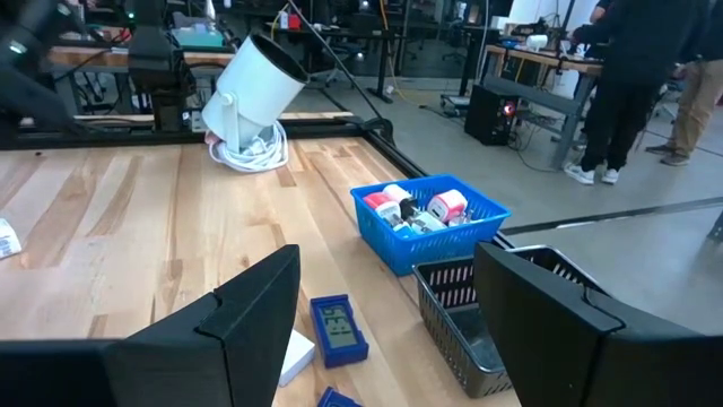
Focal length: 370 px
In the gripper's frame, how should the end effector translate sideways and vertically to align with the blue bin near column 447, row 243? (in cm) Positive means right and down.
(8.0, 11.7)
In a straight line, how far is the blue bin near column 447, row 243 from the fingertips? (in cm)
28.5
